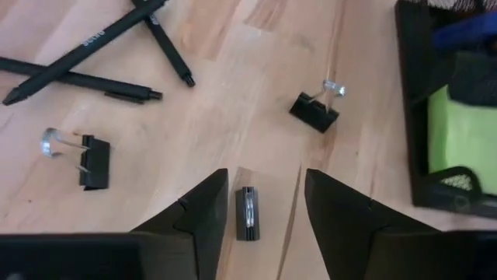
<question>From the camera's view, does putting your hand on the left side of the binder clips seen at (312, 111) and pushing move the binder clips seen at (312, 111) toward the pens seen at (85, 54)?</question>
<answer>no</answer>
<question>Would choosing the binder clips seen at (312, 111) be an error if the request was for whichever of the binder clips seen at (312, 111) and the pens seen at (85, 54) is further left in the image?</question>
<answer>yes</answer>
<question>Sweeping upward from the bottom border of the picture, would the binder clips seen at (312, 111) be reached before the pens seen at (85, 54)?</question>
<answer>yes</answer>
